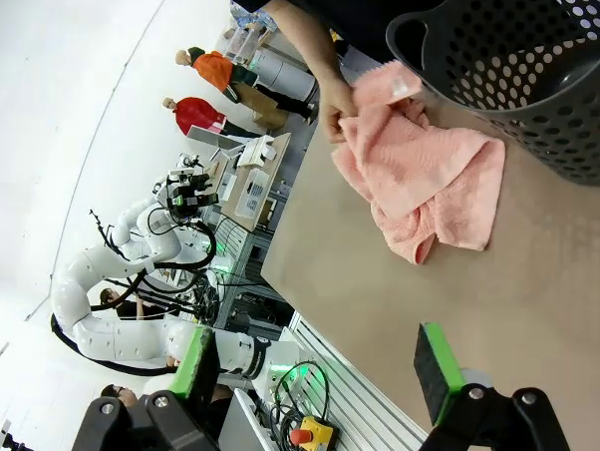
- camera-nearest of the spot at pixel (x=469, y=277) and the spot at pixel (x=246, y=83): spot at pixel (x=469, y=277)
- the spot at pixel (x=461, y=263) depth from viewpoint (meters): 0.47
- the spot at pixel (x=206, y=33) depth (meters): 3.60
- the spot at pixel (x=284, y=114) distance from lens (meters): 3.66
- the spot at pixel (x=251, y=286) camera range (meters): 2.26
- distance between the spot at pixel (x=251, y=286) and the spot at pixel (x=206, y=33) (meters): 2.99
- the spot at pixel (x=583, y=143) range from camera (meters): 0.23
